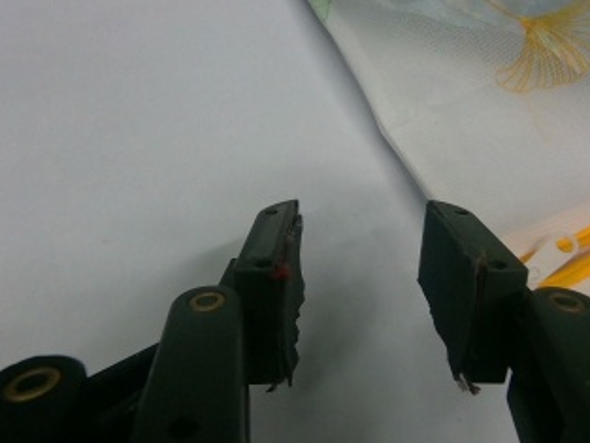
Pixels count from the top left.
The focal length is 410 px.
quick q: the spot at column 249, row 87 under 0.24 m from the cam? Yes
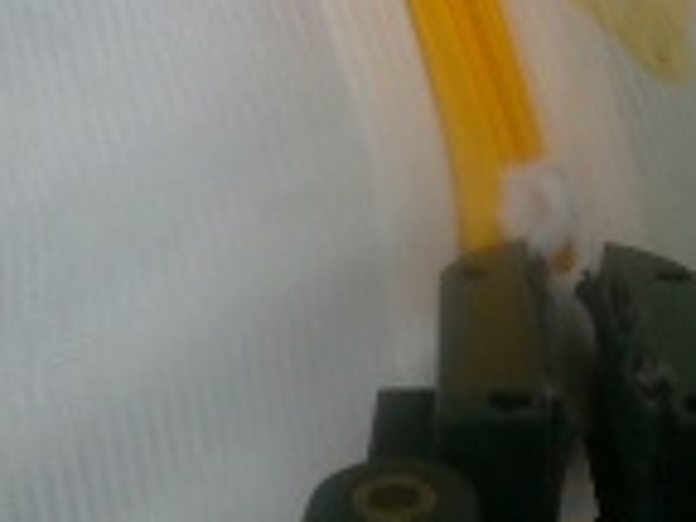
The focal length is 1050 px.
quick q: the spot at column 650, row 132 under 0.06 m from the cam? No
